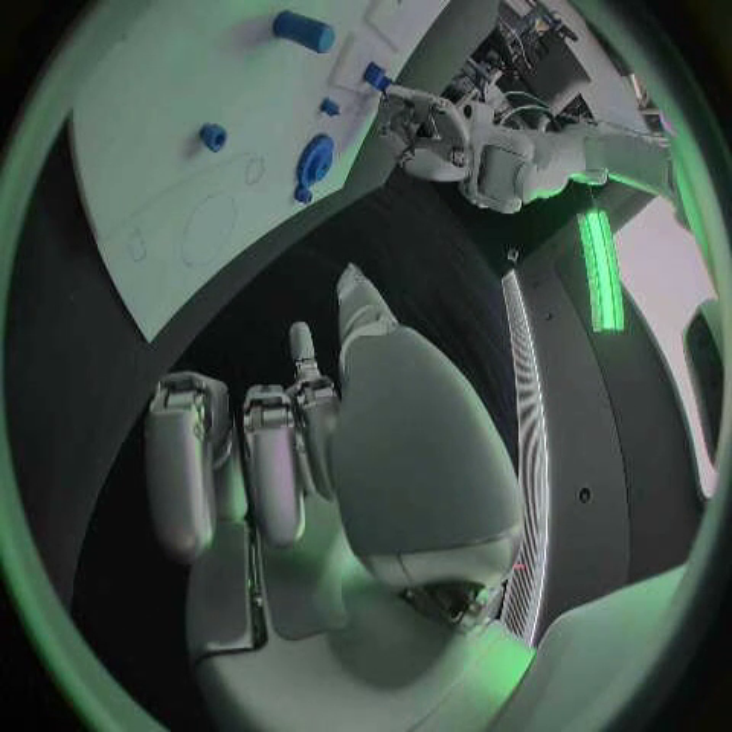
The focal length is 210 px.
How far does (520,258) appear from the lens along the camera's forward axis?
2269mm

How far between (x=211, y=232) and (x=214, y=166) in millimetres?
55

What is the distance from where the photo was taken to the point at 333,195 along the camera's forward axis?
37.2cm

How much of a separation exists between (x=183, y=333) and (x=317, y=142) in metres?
0.243

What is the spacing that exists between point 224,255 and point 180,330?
8.9cm

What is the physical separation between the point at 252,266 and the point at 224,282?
0.059m

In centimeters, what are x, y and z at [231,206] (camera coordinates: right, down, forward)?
(-12.3, -12.1, 14.9)

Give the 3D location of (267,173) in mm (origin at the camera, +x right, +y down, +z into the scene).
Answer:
(-96, -159, 162)

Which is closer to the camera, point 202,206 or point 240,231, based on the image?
point 202,206

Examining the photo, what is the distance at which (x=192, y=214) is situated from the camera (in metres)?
0.113

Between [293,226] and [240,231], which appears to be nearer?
[240,231]

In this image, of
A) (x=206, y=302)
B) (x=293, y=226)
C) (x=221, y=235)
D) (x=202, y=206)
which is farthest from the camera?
(x=293, y=226)

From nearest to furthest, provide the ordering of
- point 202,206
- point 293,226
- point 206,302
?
point 202,206 < point 206,302 < point 293,226

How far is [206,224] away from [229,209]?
0.089 feet

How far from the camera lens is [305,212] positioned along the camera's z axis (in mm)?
323

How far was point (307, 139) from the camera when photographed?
17.5cm

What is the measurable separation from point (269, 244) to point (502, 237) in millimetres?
3162

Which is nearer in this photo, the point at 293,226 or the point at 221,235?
the point at 221,235

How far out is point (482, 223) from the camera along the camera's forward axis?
7.407ft

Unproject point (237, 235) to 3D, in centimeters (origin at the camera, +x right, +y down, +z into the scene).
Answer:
(-13.6, -11.5, 18.5)

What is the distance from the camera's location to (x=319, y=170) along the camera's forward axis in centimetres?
21.3

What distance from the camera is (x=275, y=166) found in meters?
0.165

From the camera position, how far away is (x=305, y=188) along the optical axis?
9.07 inches
